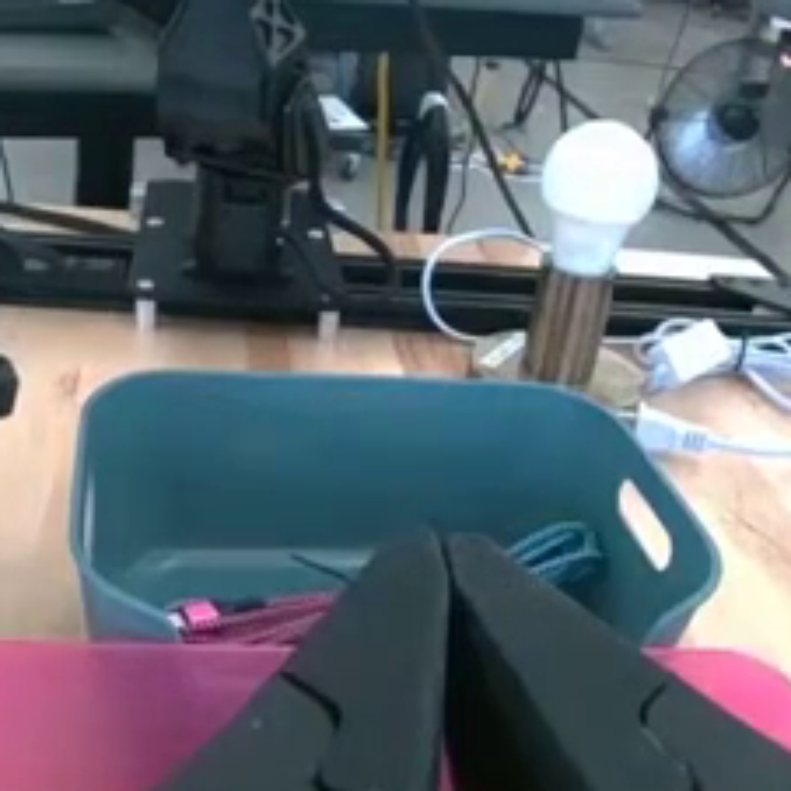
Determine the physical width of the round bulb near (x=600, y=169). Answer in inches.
About 2.1 inches
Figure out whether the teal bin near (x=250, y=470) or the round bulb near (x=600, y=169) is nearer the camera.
The teal bin
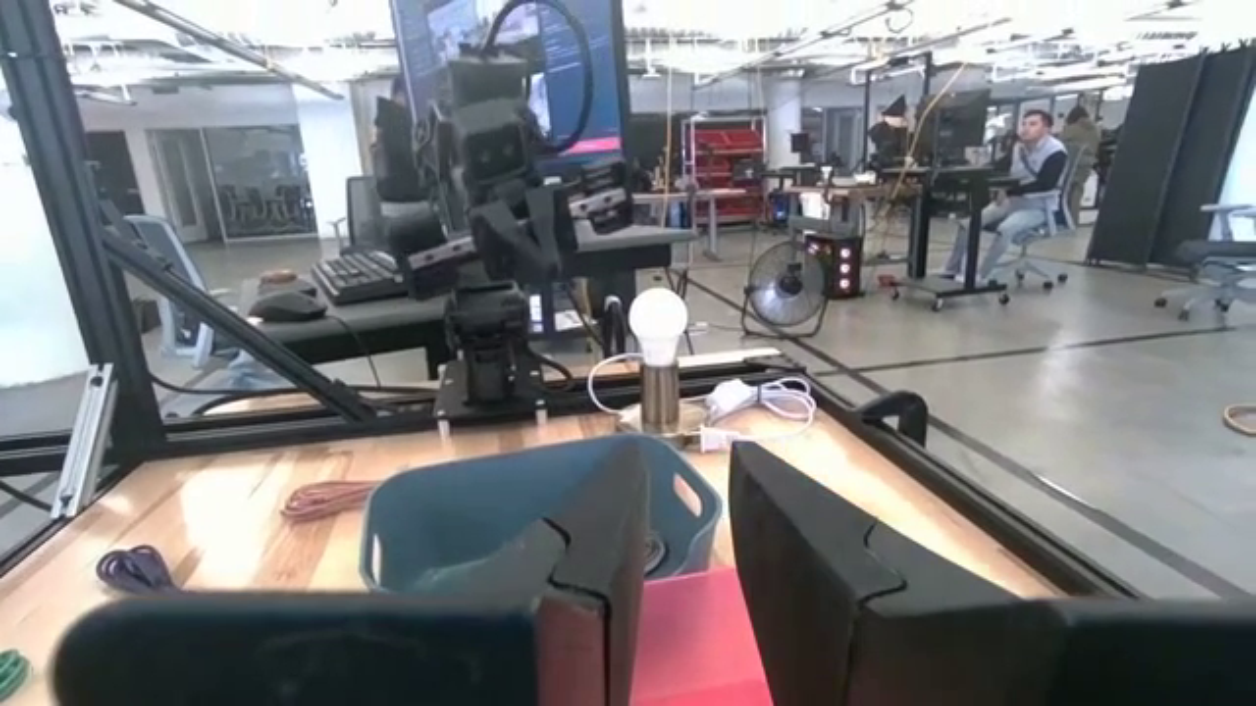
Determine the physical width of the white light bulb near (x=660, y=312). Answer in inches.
About 2.1 inches
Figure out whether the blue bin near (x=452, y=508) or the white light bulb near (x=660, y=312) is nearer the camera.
The blue bin
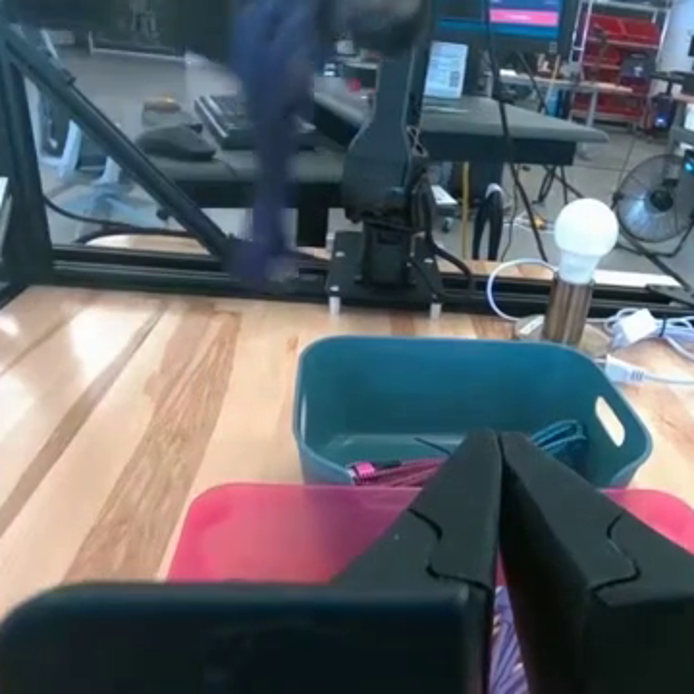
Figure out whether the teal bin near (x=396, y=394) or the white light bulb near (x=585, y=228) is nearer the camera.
The teal bin
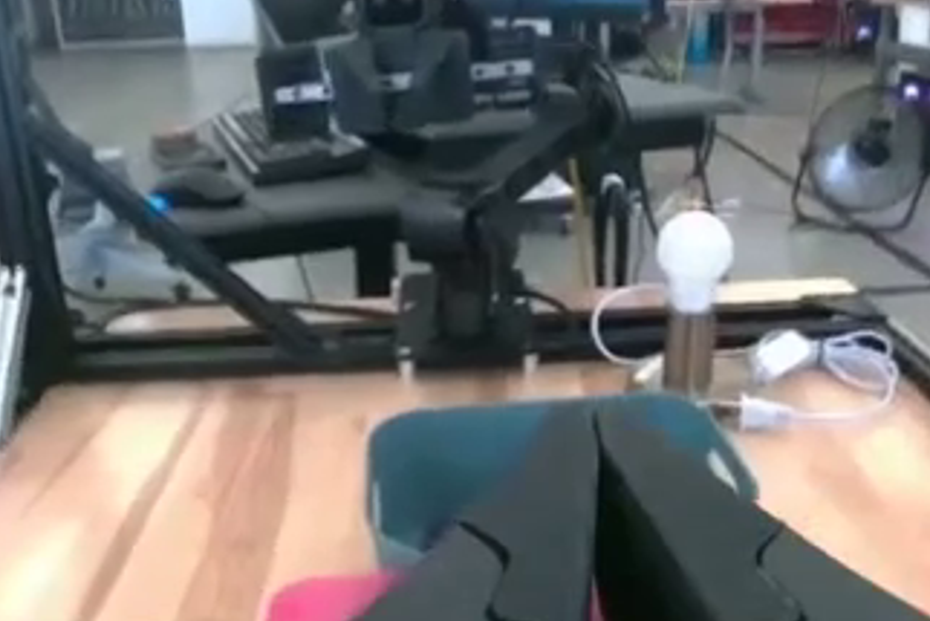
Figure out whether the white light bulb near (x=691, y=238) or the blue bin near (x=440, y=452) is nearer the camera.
The blue bin
